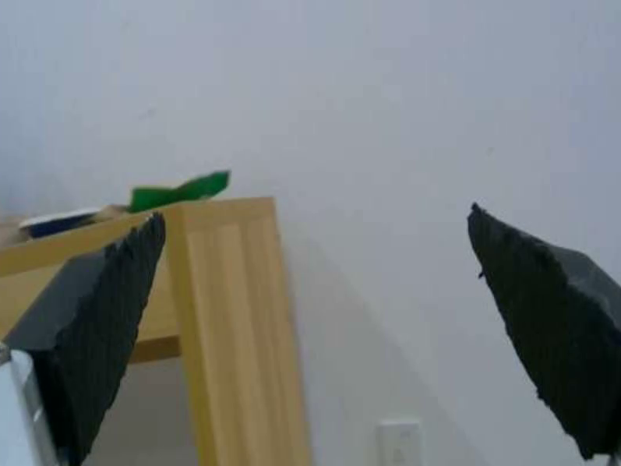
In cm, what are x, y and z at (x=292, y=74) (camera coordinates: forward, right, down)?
(80.0, -3.8, -25.2)

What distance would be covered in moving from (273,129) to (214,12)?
9.17 inches

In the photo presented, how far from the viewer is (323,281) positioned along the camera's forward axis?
0.82 metres

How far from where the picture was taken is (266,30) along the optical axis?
0.80m

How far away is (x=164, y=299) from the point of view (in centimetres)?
38.3

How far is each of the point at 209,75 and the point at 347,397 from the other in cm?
61.1

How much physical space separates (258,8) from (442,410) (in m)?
0.74

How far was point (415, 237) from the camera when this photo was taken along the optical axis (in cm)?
78.6

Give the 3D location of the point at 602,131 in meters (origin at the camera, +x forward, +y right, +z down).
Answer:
(0.716, 0.529, -0.139)

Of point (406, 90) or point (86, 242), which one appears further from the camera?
point (406, 90)

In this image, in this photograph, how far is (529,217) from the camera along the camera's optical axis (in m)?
0.75

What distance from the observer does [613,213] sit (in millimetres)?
725

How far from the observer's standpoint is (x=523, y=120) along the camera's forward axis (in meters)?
0.74

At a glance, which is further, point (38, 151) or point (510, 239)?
point (38, 151)

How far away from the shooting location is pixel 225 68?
0.82 meters

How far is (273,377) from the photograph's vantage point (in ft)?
1.99

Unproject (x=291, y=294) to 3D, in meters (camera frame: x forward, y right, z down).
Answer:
(0.838, -0.043, 0.100)

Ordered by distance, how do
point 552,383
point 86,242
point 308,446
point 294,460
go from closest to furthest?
point 552,383
point 86,242
point 294,460
point 308,446

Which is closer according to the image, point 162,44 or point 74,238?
point 74,238

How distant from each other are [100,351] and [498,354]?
825 mm

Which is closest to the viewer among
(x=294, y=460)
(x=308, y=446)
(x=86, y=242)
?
(x=86, y=242)

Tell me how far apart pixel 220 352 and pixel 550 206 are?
65.5 centimetres

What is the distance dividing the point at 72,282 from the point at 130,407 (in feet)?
3.21
